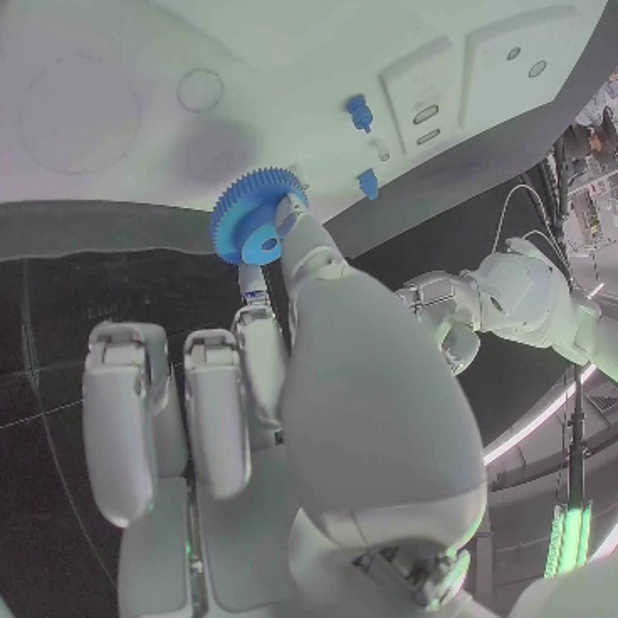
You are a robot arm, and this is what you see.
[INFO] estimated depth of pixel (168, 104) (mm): 81
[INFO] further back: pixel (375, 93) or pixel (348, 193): pixel (348, 193)
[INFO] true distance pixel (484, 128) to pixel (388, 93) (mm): 175
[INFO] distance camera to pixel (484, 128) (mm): 186
